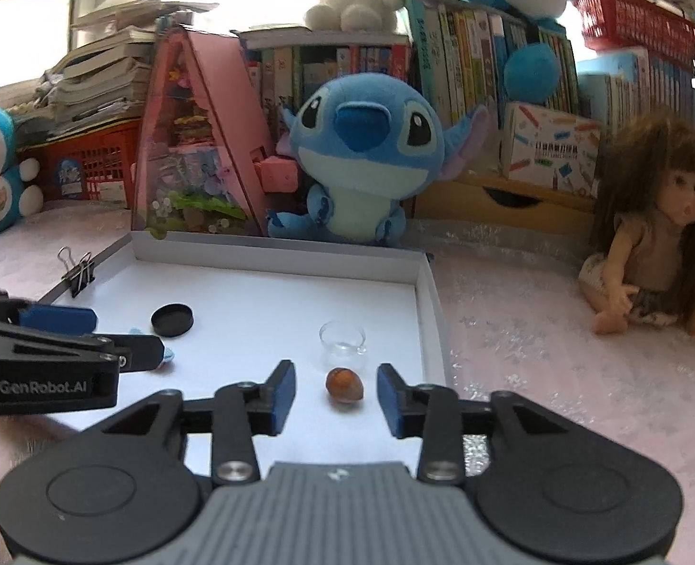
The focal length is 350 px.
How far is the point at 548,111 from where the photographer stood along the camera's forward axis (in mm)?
332

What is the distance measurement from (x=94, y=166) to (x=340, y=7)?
17.54 inches

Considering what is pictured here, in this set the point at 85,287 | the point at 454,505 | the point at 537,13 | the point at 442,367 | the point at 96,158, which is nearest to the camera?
the point at 454,505

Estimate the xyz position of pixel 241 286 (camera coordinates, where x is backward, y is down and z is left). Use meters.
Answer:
(-0.302, 0.003, 0.093)

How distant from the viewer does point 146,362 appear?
0.15 metres

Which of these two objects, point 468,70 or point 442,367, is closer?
point 442,367

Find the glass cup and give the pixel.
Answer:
(343, 341)

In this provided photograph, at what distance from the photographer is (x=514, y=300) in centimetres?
31.0

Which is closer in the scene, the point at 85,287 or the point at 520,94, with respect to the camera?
the point at 85,287

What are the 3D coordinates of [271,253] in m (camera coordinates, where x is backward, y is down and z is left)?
(-0.318, -0.026, 0.069)

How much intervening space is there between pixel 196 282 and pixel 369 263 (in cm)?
15.7

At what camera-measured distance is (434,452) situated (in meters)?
0.06

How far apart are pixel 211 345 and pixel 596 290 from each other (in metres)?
0.36

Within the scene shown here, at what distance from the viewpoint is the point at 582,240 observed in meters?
0.37

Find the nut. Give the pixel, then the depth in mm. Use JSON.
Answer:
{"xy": [344, 384], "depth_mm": 196}

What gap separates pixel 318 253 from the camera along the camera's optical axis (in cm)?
31.4

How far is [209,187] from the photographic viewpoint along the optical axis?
0.35m

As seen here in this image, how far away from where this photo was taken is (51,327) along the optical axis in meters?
0.15

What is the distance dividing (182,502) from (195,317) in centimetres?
23.5
